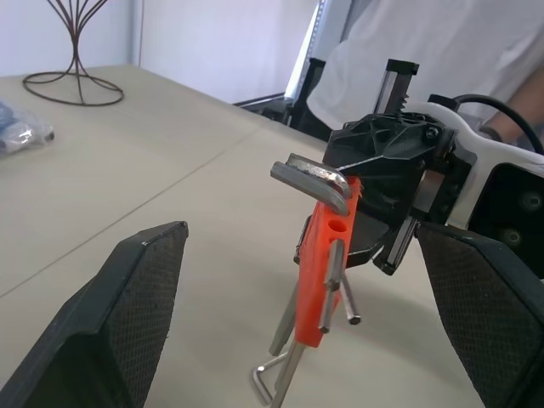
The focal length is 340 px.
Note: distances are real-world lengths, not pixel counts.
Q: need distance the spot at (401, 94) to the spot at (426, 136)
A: 2.6 cm
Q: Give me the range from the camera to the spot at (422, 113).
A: 15.5 cm
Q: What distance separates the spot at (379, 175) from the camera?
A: 12.7 cm
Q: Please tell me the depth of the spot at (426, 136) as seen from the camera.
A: 13.5 cm
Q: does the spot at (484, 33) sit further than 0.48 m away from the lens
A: yep
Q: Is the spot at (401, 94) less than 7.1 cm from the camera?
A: nope
